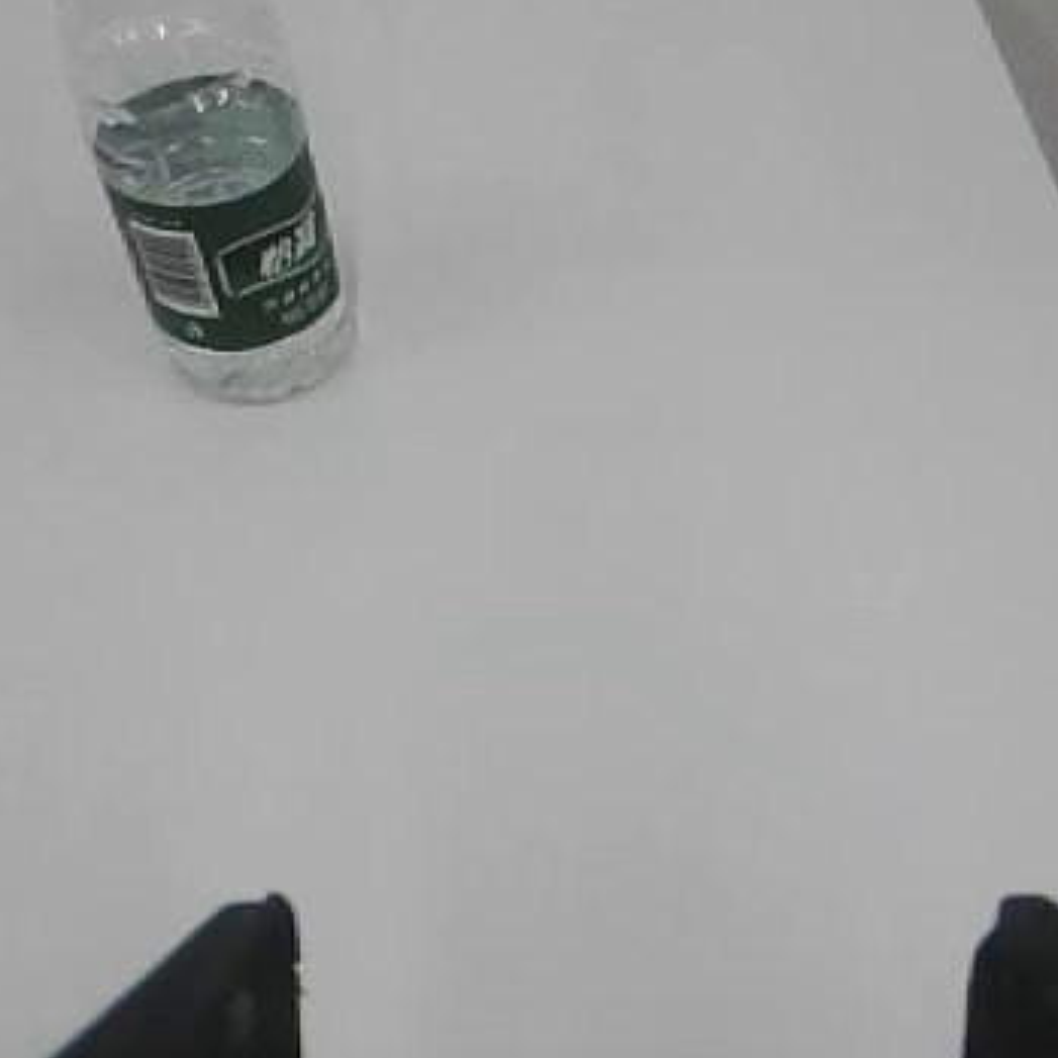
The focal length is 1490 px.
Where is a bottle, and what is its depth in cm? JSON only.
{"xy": [213, 207], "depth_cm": 38.5}
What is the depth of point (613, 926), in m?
0.34
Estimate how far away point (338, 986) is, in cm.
33.2
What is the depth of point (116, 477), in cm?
42.8
